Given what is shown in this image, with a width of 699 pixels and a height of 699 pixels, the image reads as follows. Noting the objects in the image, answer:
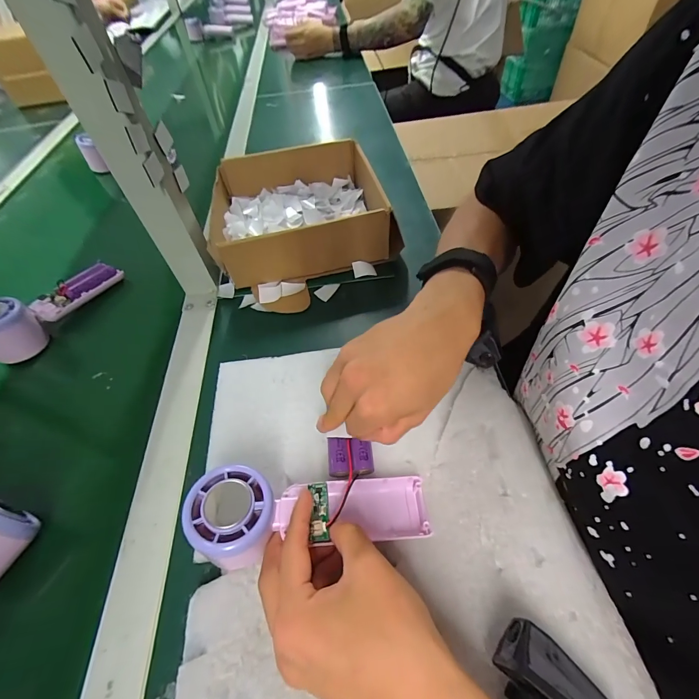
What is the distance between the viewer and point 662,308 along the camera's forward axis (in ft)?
0.59

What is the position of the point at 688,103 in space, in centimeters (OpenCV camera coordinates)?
(16.1, -11.7, 16.7)

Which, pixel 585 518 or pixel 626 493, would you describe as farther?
pixel 585 518

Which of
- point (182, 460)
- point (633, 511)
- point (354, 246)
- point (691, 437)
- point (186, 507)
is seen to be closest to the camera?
point (691, 437)

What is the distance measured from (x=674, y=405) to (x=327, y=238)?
0.34 metres

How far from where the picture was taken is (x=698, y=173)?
0.555ft

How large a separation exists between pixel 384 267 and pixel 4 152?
47.89 inches

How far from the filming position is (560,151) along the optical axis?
24.4 centimetres

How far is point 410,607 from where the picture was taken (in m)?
0.18

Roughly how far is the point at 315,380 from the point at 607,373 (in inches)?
9.02

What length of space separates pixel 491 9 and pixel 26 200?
53.70 inches

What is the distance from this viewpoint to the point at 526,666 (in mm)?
181

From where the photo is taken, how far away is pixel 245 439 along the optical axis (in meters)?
0.31

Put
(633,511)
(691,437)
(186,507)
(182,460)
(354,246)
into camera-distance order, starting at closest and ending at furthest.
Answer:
(691,437), (633,511), (186,507), (182,460), (354,246)

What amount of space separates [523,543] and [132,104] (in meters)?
0.46

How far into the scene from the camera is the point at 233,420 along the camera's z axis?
1.064 ft

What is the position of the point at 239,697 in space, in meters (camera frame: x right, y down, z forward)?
(-0.067, 0.211, 0.213)

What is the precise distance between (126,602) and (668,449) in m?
0.36

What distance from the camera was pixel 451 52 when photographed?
1.03 metres

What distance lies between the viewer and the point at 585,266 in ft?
0.70

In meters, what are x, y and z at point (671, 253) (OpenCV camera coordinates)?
(0.164, -0.049, 0.179)

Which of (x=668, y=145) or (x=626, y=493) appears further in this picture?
(x=626, y=493)
